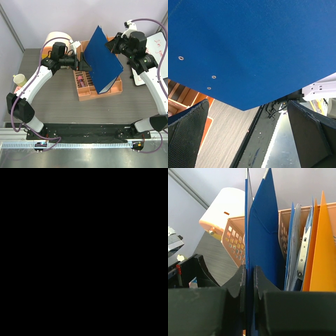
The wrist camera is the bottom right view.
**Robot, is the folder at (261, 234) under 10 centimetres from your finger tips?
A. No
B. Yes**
B

